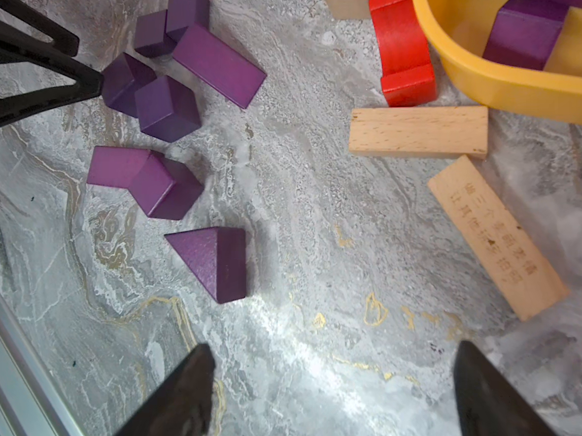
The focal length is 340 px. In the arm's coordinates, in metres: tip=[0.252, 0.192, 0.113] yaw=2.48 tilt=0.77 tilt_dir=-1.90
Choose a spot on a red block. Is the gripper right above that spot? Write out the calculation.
Red block: pixel (402, 43)
Where the gripper would land: (386, 314)
Gap right in the image ≈ 0.019 m
Gap up in the image ≈ 0.144 m
Image right, in the arm's axes = (cos(yaw), sin(yaw)) = (cos(2.48), sin(2.48)) = (-0.789, 0.614)
Image up, in the arm's axes = (-sin(yaw), cos(yaw)) = (-0.614, -0.789)
Move = gap right × image right + gap up × image up = 0.019 × (-0.789, 0.614) + 0.144 × (-0.614, -0.789) = (-0.103, -0.102) m
Target = tip + move = (0.252, 0.192) + (-0.103, -0.102) = (0.149, 0.090) m
Distance to move = √((-0.103)² + (-0.102)²) = 0.145 m
Lined up (within 0.02 m)? 0.145 ≥ 0.02, so no
